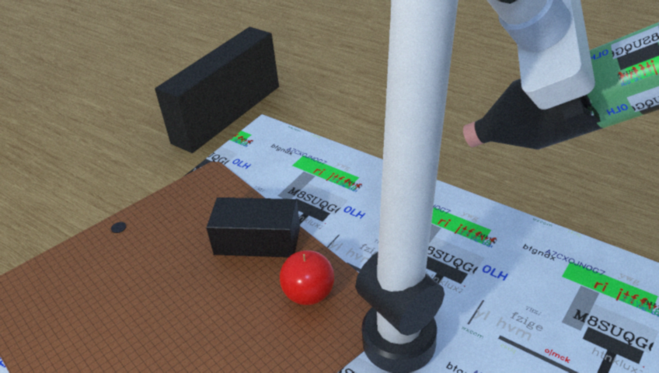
depth of the box at x=254, y=227
Options: 33.1 inches | 18.7 inches
33.1 inches
am i right that the bottle at x=610, y=97 is further from camera than the spot at pixel x=315, y=11
Options: Yes | No
No
In this picture, how far from the camera is the spot at pixel x=103, y=213?
Options: 87.1 inches | 150.1 inches
87.1 inches
How far does the box at x=254, y=227 sit from the bottle at x=610, y=97?
Options: 17.7 inches | 9.8 inches
17.7 inches
Camera distance of the spot at pixel x=270, y=205?
Options: 64.2 inches | 34.3 inches
34.3 inches
If I'm looking through this camera, how far away is the spot at pixel x=397, y=334?
Options: 86.7 inches | 49.0 inches | 27.7 inches
27.7 inches
Compute the depth of the spot at pixel x=268, y=236 in camera coordinates.
Options: 95.6 inches | 33.3 inches | 19.7 inches | 56.4 inches
33.3 inches
